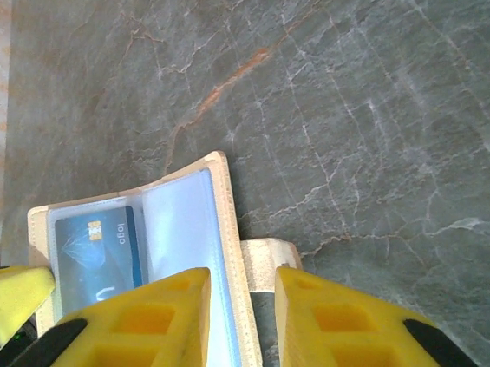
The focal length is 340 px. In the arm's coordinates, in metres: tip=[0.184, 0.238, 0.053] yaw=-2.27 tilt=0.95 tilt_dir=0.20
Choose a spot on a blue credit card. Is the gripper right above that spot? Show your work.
Blue credit card: at (97, 252)
Going straight down, the gripper lands at: (326, 261)
Gap right in the image ≈ -0.135 m
Gap up in the image ≈ -0.013 m (as if seen from straight overhead; perspective puts the point's pixel above the landing spot)
Image right, in the arm's axes = (cos(yaw), sin(yaw)) = (cos(-2.27), sin(-2.27)) = (-0.644, -0.765)
Image up, in the arm's axes = (-sin(yaw), cos(yaw)) = (0.765, -0.644)
Move = gap right × image right + gap up × image up = -0.135 × (-0.644, -0.765) + (-0.013) × (0.765, -0.644) = (0.077, 0.112) m
Goal = tip + move = (0.184, 0.238) + (0.077, 0.112) = (0.261, 0.350) m
Distance to move = √(0.077² + 0.112²) = 0.136 m
Lined up (within 0.02 m)? 0.136 ≥ 0.02, so no
